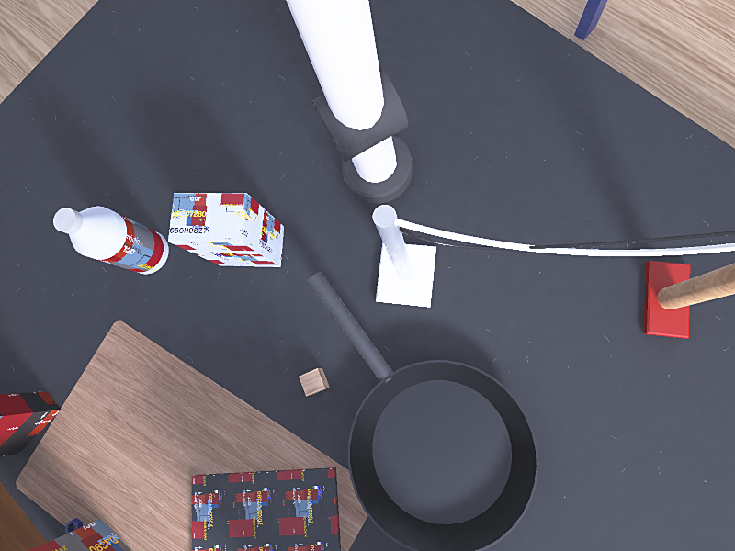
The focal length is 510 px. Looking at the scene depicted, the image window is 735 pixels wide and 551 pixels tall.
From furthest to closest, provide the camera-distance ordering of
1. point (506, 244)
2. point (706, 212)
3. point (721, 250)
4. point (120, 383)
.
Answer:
point (120, 383), point (706, 212), point (506, 244), point (721, 250)

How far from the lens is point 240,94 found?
83.2cm

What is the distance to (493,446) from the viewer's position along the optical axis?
679 mm

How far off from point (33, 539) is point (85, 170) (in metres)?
0.767

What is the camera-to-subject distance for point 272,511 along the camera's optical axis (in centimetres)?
69.7

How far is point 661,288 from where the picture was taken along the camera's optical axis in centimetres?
67.4

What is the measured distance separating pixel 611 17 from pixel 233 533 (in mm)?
1853

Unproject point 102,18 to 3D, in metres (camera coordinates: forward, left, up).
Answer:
(0.897, 0.466, 0.451)

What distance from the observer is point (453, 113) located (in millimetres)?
774

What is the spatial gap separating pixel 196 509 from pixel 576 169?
721 millimetres

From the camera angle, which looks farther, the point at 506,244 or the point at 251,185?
the point at 251,185

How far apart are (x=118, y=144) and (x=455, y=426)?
69.6 centimetres

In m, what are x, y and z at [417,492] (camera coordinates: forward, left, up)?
(0.683, -0.067, -0.290)

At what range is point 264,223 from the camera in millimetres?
693

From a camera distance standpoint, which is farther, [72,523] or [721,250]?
[72,523]

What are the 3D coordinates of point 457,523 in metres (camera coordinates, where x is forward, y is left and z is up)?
(0.668, -0.117, -0.325)

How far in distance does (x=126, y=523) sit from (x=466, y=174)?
0.707 meters

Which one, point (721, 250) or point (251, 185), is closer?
point (721, 250)

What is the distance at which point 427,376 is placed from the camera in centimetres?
69.6

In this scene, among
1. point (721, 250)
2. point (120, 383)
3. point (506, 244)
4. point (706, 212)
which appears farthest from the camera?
point (120, 383)

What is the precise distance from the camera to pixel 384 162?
67.9 cm

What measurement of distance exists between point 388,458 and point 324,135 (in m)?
0.489

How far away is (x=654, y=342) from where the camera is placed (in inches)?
26.68
